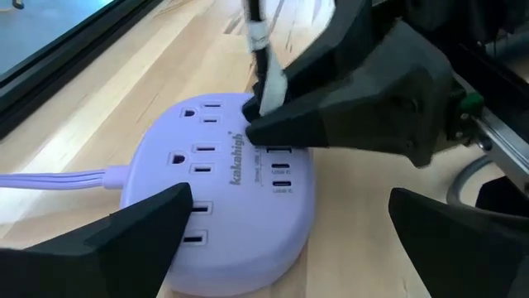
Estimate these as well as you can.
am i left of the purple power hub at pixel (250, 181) no
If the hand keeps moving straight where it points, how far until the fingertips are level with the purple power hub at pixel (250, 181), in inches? 0.4 inches
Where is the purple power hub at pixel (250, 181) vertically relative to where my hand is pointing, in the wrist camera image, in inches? up: 0.1 inches
